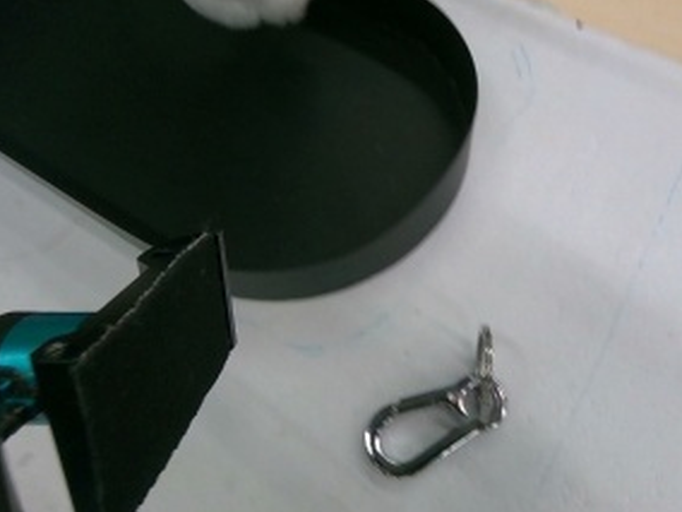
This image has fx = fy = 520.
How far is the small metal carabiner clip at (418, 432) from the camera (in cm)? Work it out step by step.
True span ~ 4.6 cm
Edge pixels: (378, 465), (491, 375)
Span in the image = sqrt((491 - 378)**2 + (465 - 375)**2) = 144 px
Depth = focal length * true span / span in the image = 520 * 4.6 / 144 = 16.6 cm
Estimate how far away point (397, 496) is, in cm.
16.5
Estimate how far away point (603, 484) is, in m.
0.164
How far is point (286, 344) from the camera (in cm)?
18.9
